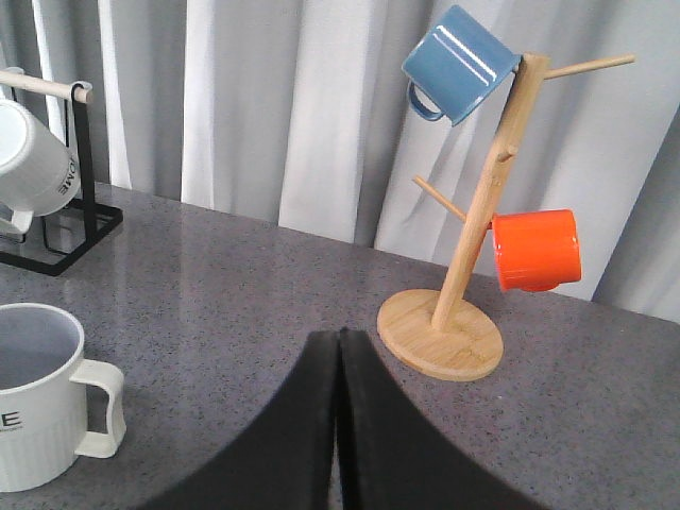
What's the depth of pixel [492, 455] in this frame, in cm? 43.6 cm, roughly.
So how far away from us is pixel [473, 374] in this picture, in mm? Maybe 502 mm.
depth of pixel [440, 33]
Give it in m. Approximately 0.399 m.
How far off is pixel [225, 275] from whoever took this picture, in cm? About 58.5 cm.
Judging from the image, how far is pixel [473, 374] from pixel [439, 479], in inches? The distance is about 18.3 in.
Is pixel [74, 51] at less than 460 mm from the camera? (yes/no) no
